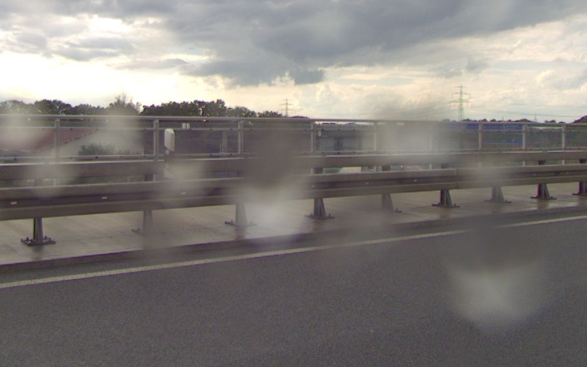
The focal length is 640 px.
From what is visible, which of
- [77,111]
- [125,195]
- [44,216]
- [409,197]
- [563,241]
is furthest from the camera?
[409,197]

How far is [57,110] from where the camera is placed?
9672 millimetres

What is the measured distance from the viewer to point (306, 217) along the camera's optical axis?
8675 millimetres

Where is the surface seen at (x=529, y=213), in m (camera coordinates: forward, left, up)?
(10.36, -3.41, -0.39)

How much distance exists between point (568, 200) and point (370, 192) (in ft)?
10.6

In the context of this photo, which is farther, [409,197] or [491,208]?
[491,208]

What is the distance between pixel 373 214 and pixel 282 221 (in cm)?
148

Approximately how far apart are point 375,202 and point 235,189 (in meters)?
2.93

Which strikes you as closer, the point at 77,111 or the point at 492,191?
the point at 77,111

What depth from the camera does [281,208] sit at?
9056 millimetres

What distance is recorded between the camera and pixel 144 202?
7.10 metres

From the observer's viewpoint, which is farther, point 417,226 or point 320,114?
point 320,114

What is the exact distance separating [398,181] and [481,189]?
10.8 feet

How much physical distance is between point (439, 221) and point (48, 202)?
211 inches

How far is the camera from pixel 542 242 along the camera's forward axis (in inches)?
317

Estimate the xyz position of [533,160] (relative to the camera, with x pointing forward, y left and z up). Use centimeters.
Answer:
(1176, -398, 41)

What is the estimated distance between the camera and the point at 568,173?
12491 mm

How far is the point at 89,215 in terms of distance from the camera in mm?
8105

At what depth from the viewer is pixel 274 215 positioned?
855 cm

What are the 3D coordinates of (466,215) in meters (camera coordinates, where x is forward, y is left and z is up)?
(9.77, -2.39, -0.41)

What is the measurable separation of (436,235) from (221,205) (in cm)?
279

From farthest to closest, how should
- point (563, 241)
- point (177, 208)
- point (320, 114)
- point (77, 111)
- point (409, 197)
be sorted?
point (320, 114) → point (409, 197) → point (77, 111) → point (177, 208) → point (563, 241)

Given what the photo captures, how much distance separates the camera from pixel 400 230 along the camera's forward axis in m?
8.37
